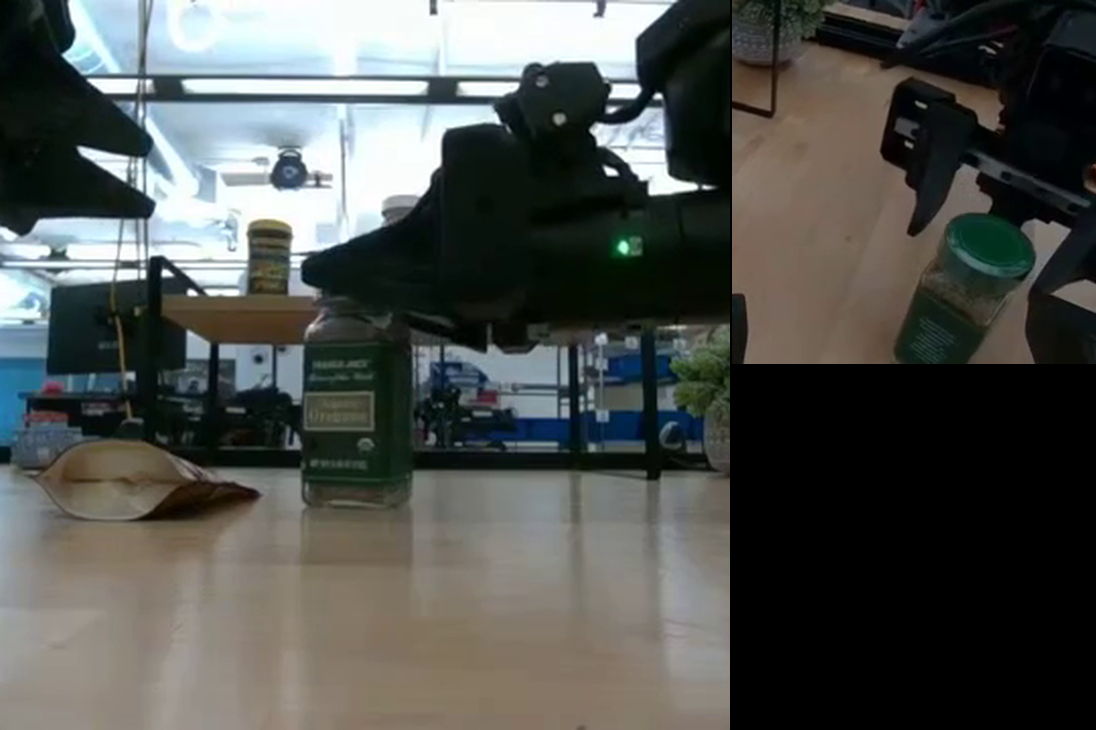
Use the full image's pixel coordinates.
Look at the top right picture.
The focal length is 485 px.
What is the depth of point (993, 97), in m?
0.608
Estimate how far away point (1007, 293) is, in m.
0.229
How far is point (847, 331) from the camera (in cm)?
31.2
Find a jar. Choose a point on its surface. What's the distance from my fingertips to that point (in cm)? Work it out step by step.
Where the fingertips would meet: pixel (890, 318), depth ≈ 11.0 cm
Jar: pixel (962, 305), depth ≈ 23.6 cm
Ahead = object depth − fingertip depth = 23.6 − 11.0 = 12.6 cm
Right of the fingertips ≈ 4.7 cm
Down from the fingertips ≈ 1.5 cm
Total distance = √(ahead² + right² + down²) = √(12.6² + 4.7² + 1.5²) = 13.5 cm
